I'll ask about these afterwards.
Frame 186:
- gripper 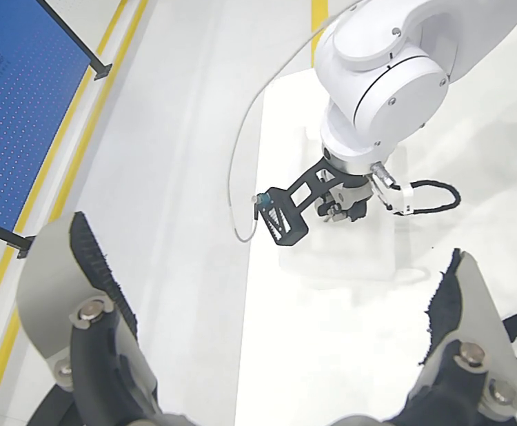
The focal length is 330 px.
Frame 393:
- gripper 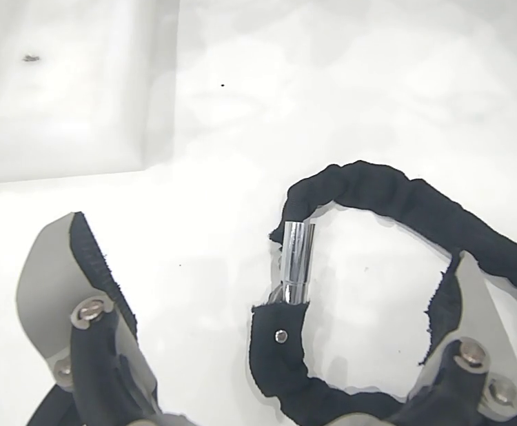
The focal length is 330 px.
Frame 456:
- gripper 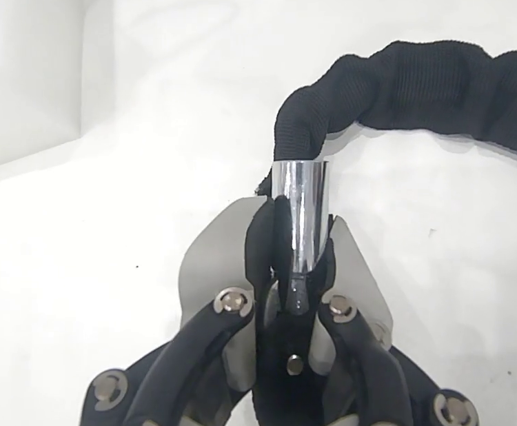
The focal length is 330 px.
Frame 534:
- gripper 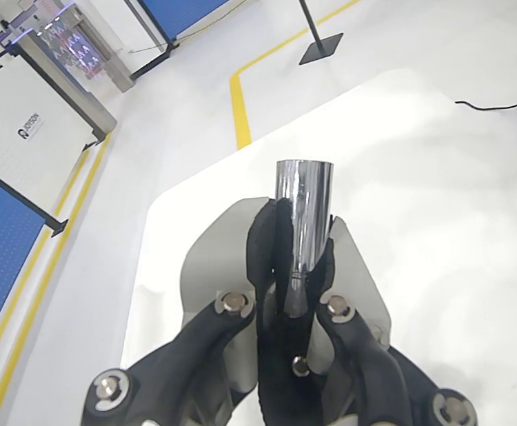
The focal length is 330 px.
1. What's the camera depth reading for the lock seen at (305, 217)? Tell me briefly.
The distance between the lens and the lock seen at (305, 217) is 0.106 meters.
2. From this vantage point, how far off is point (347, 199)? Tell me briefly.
Along the camera's viewing axis, point (347, 199) is 0.468 meters out.
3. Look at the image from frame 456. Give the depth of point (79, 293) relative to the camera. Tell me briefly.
The estimated depth of point (79, 293) from the camera is 0.154 meters.
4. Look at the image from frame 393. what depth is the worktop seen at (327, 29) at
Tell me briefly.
The worktop seen at (327, 29) appears at a camera distance of 0.333 meters.
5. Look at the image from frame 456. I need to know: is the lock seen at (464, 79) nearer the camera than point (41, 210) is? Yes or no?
yes
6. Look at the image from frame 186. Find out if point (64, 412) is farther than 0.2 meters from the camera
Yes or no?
no
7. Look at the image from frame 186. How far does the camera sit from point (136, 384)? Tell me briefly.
The camera sees point (136, 384) at a depth of 0.078 meters.
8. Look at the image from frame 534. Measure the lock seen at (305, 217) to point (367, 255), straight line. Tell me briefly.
From the lock seen at (305, 217) to point (367, 255) it is 0.314 meters.
